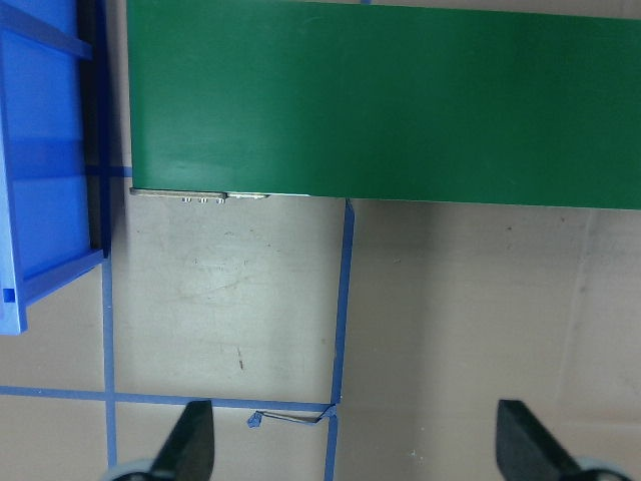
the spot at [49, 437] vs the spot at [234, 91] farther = The spot at [49, 437]
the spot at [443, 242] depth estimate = 46.5 cm
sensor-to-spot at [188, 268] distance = 46.8 cm
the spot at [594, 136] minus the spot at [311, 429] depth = -12.5 cm
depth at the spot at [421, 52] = 36.4 cm
